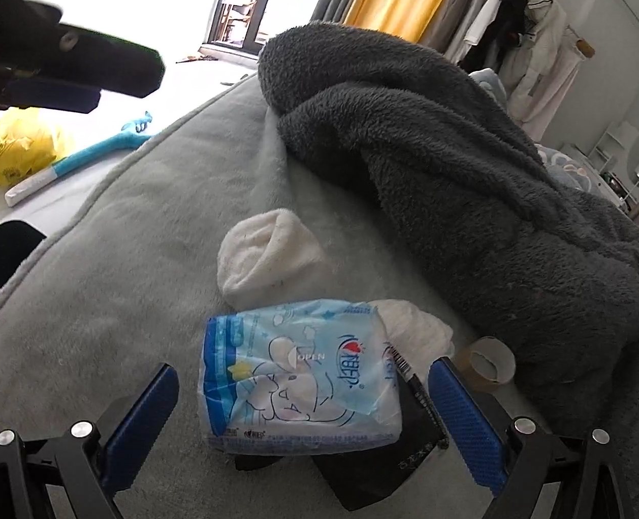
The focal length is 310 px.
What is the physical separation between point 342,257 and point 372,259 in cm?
2.9

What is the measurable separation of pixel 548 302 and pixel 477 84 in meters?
0.234

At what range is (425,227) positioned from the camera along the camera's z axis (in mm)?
219

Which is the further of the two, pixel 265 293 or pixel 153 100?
pixel 153 100

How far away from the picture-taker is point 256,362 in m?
0.108

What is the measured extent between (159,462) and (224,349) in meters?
0.060

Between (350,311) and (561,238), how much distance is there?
8.80 inches

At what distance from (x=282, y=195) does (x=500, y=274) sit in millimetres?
174

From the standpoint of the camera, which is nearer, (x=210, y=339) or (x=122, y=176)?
(x=210, y=339)

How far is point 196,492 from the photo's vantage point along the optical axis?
0.094m

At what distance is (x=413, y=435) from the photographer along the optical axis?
11.5 centimetres

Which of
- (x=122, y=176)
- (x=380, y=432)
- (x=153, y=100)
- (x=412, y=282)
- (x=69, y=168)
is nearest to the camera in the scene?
(x=380, y=432)

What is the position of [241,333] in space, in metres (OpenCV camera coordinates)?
(-0.030, 0.029, 0.116)

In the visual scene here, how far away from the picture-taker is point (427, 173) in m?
0.210

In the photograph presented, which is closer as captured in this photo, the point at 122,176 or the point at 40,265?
the point at 40,265

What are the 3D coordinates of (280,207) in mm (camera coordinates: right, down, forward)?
(-28, -39, 228)

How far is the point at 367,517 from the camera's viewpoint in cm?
11.2

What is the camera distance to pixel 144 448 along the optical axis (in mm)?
70

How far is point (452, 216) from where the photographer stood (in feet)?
0.690

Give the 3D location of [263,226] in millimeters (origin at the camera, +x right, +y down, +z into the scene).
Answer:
(-29, -17, 161)

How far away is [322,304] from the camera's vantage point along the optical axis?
12.7 cm

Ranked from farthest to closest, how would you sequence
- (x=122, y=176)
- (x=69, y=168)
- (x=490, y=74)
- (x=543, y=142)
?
(x=543, y=142)
(x=69, y=168)
(x=490, y=74)
(x=122, y=176)

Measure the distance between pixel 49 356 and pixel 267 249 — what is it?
0.400 feet
